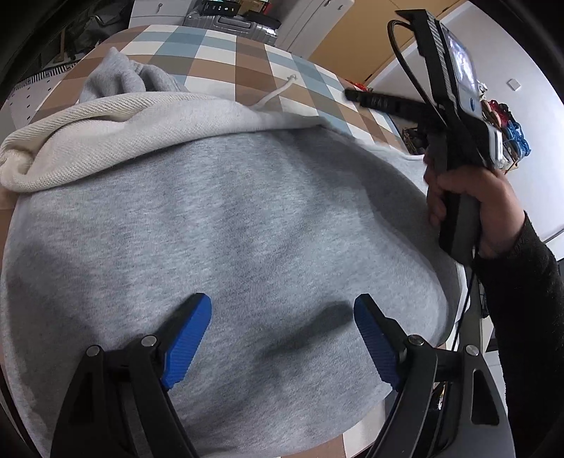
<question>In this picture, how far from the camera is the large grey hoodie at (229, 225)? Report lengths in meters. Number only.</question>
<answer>0.116</answer>
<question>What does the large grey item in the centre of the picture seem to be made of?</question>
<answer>Soft knitted fabric</answer>
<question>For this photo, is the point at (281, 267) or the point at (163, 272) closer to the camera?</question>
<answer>point at (163, 272)</answer>
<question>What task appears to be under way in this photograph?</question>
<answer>Handling or folding a garment</answer>
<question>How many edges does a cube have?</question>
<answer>Twelve edges</answer>
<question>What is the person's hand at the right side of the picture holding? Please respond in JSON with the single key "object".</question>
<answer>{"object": "black handheld device with a screen"}</answer>
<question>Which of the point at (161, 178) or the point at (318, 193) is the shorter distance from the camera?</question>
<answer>point at (161, 178)</answer>
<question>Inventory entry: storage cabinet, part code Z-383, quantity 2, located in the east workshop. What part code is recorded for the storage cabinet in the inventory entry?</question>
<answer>Z-383</answer>
